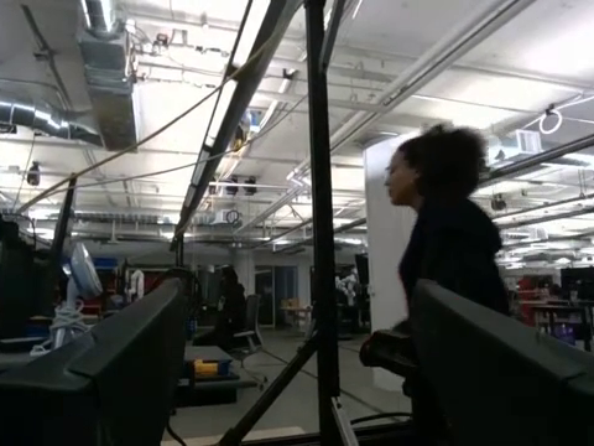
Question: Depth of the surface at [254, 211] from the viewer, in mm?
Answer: Looks like 5348 millimeters.

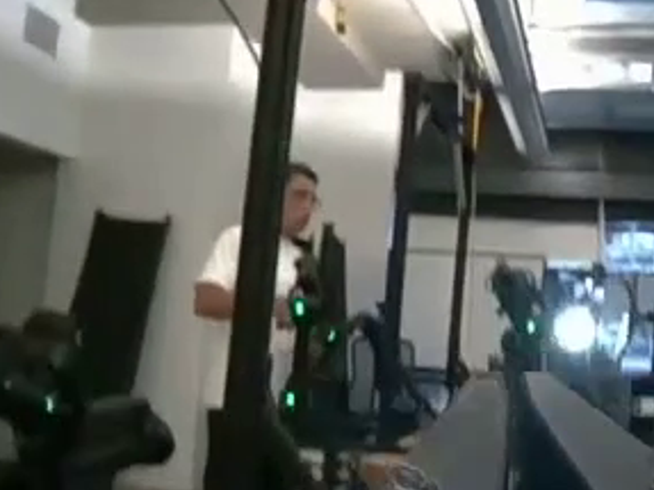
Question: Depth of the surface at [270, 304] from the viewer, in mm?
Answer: Looks like 835 millimeters.

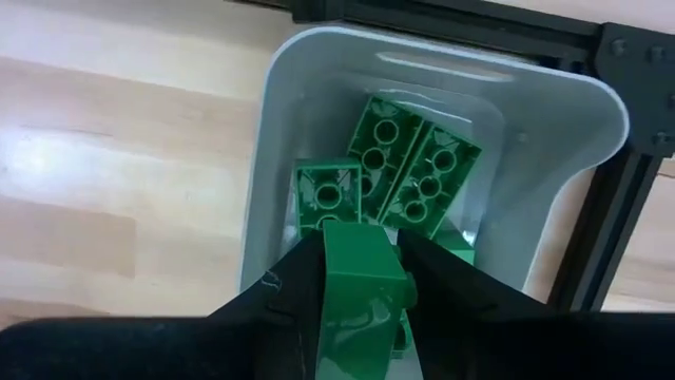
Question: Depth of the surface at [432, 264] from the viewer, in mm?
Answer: Looks like 79 millimeters.

